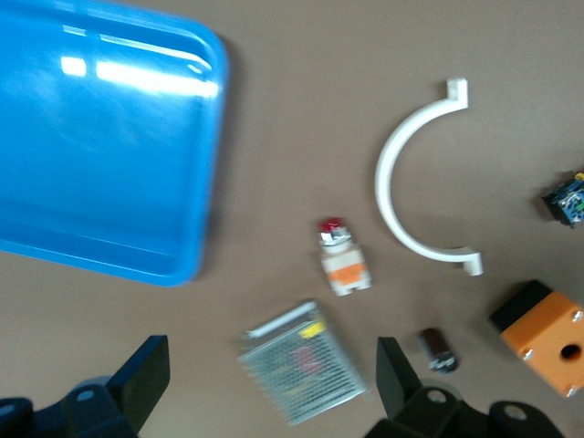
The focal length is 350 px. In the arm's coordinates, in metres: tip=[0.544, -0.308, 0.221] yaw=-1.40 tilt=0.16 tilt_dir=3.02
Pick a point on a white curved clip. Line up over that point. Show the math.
White curved clip: pixel (457, 100)
Spot straight below the gripper: (294, 230)
Gap right in the image ≈ 0.153 m
Gap up in the image ≈ 0.129 m
Image right, in the arm's axes = (cos(yaw), sin(yaw)) = (cos(-1.40), sin(-1.40)) = (0.170, -0.985)
Image up, in the arm's axes = (-sin(yaw), cos(yaw)) = (0.985, 0.170)
Move = gap right × image right + gap up × image up = 0.153 × (0.170, -0.985) + 0.129 × (0.985, 0.170) = (0.153, -0.129) m
New position = tip + move = (0.544, -0.308) + (0.153, -0.129) = (0.697, -0.437) m
Length of the move = √(0.153² + (-0.129)²) = 0.200 m
Lined up to begin with (within 0.02 m)? 0.200 ≥ 0.02, so no
